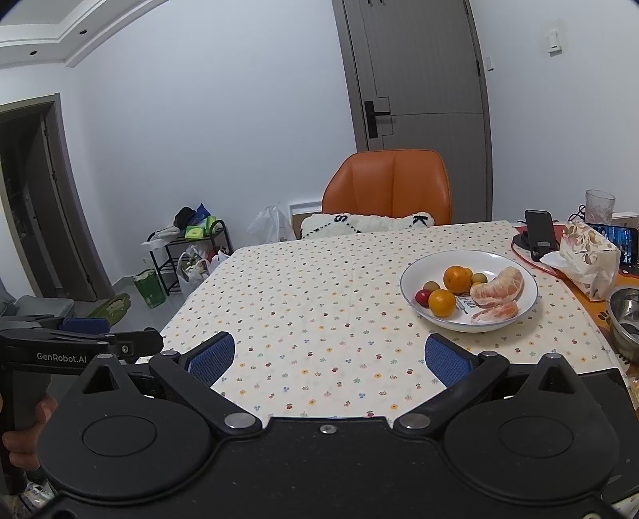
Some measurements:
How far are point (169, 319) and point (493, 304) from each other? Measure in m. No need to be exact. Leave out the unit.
2.0
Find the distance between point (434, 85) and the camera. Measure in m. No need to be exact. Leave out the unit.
1.5
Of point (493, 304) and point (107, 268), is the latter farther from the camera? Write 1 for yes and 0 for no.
1
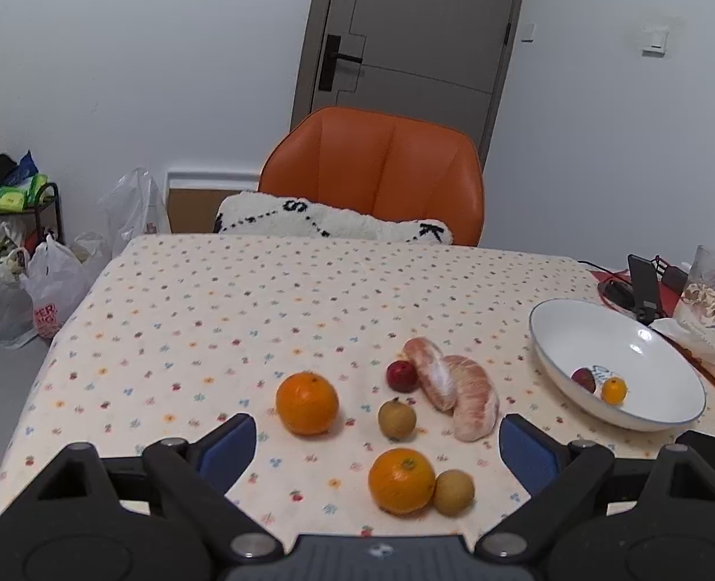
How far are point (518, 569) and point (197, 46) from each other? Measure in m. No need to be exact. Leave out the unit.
1.8
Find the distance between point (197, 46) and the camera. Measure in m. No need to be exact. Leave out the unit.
1.4
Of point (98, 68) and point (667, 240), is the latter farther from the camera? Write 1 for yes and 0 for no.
0
